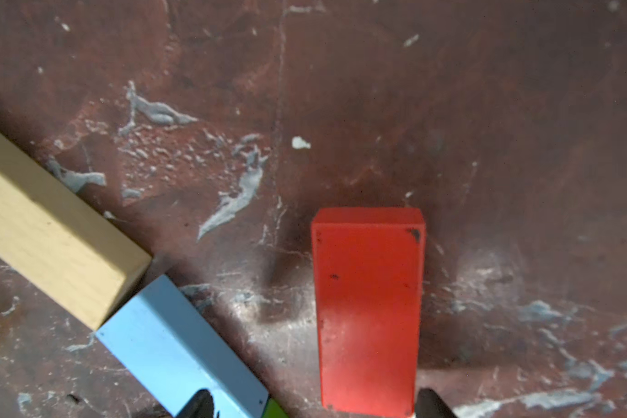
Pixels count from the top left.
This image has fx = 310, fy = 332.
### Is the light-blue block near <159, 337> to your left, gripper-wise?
Yes.

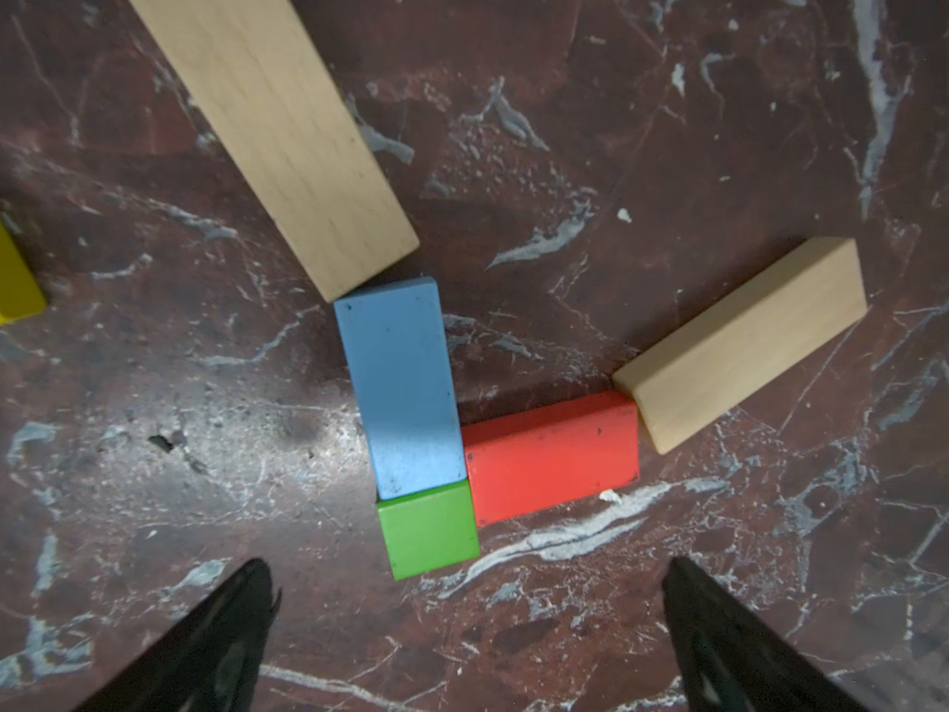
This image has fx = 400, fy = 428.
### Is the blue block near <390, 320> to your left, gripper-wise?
Yes.

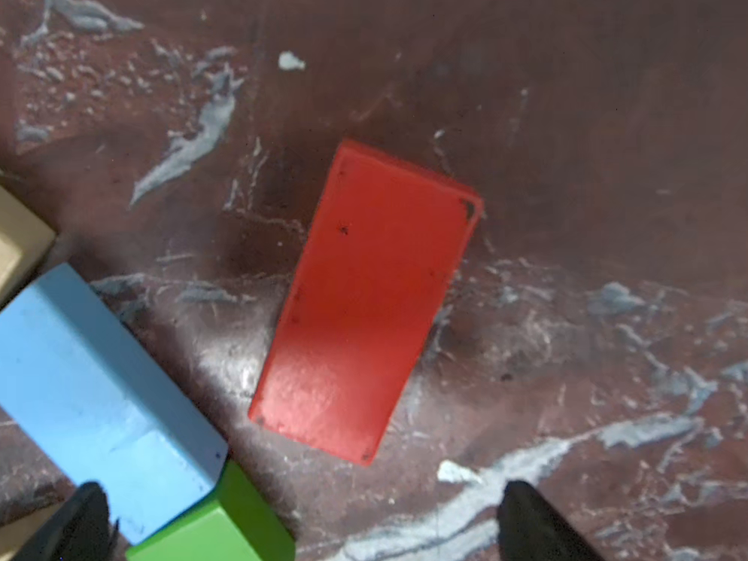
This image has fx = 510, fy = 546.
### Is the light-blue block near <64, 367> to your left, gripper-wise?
Yes.

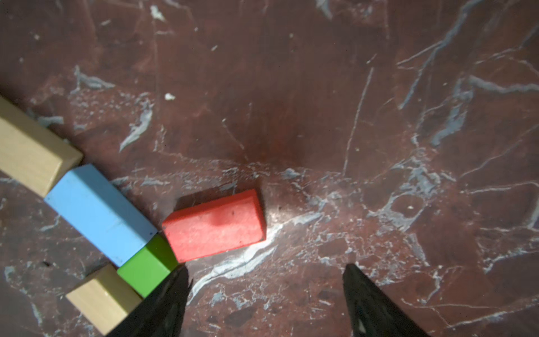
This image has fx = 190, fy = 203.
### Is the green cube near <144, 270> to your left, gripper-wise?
Yes.

